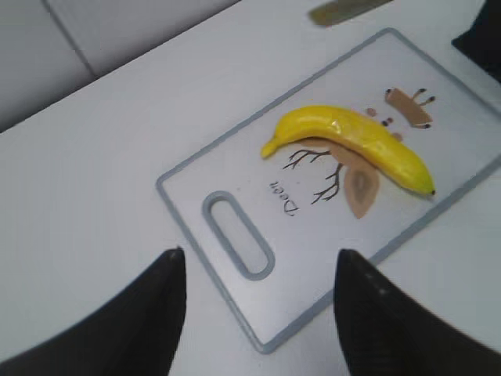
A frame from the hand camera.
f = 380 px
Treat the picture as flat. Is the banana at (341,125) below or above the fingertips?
above

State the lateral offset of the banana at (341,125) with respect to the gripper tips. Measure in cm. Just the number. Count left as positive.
-9.4

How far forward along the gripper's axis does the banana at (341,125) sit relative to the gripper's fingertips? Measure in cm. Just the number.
31.4

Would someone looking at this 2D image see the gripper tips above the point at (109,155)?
no

